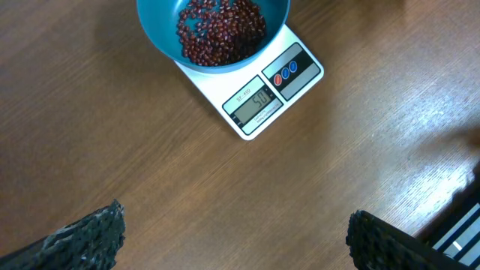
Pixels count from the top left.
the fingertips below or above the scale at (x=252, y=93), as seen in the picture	below
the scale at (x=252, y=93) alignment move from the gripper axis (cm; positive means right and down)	[1.6, 2.4]
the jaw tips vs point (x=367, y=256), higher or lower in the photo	higher
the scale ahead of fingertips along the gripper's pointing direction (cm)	25.6
